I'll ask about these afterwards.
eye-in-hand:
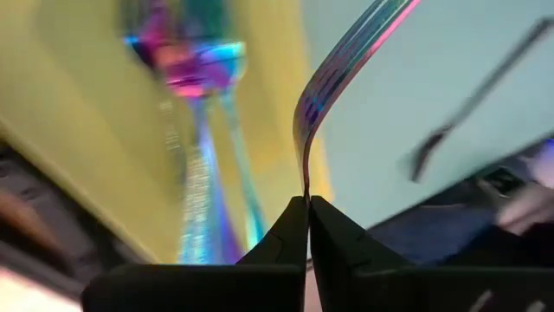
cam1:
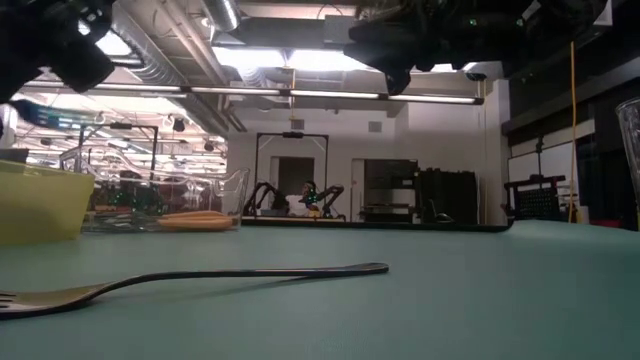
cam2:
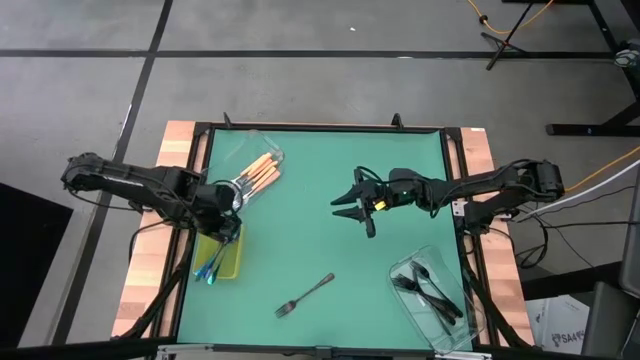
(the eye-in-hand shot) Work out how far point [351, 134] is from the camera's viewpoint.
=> 27.9 centimeters
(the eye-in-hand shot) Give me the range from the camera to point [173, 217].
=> 25.5 centimeters
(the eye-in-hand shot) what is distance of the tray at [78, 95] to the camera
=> 16.9 centimeters
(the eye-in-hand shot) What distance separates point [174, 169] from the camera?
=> 22.6 centimeters
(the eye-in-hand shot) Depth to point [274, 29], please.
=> 19.0 centimeters
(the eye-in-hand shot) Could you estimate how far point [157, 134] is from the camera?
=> 20.4 centimeters
